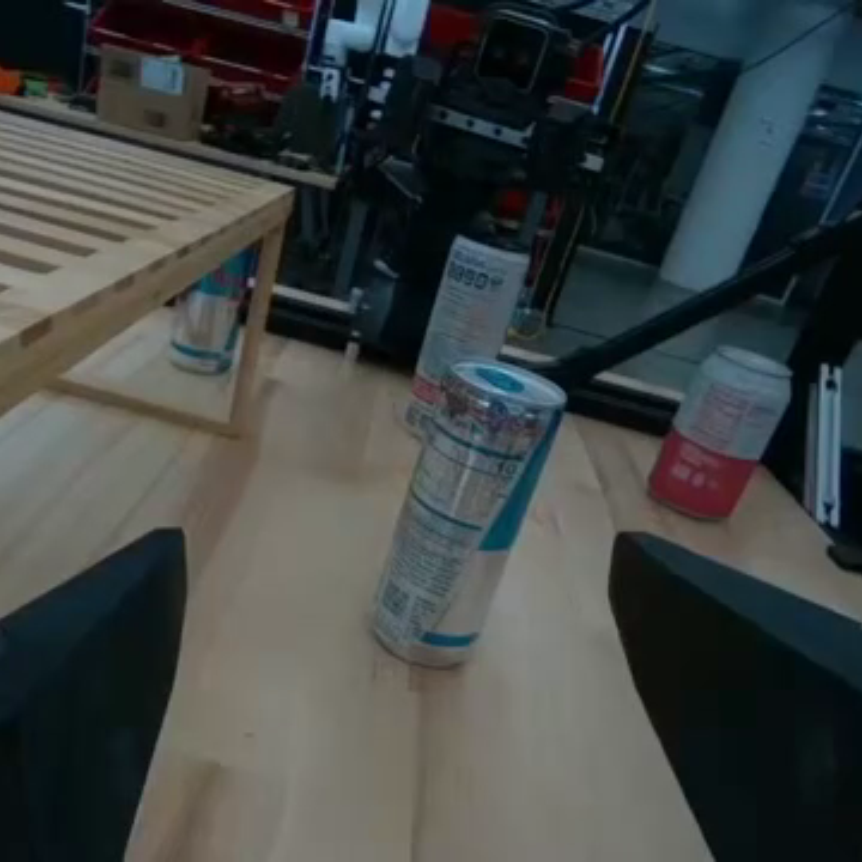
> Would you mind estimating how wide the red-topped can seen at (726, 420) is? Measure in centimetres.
6.4 centimeters.
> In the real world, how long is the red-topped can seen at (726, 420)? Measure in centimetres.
12.6 centimeters.
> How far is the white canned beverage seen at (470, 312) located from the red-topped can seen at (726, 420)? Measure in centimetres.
19.8 centimeters.
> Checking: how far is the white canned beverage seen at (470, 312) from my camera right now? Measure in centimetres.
55.0 centimeters.
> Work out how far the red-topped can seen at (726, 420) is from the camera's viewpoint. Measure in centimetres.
55.0 centimeters.
